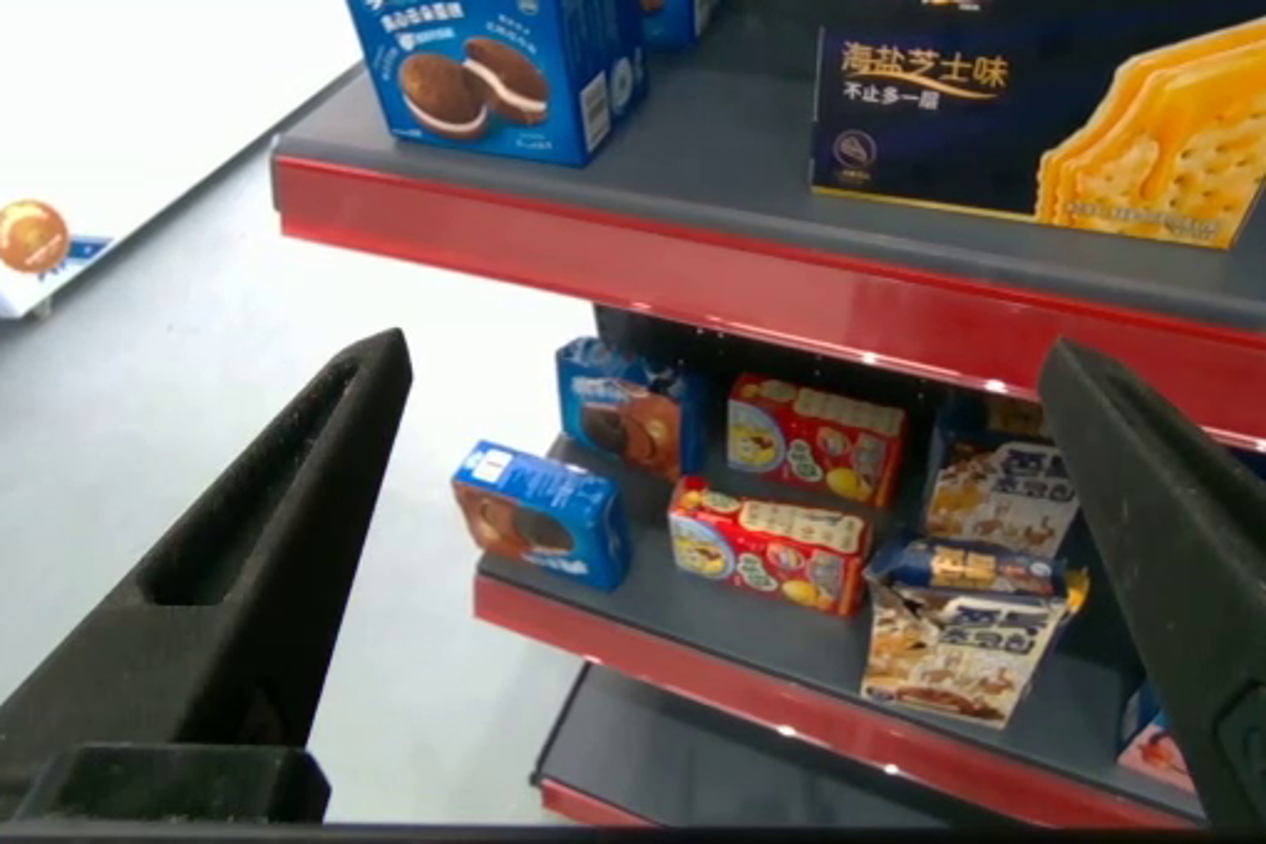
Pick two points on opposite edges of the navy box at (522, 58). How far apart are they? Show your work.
Physical size ≈ 12.3 cm
Edge pixels: (366, 58), (641, 58)
Size in pixels = 641 - 366 = 275 px
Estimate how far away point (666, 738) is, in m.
0.947
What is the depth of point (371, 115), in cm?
40.3
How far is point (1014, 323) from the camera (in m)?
0.291
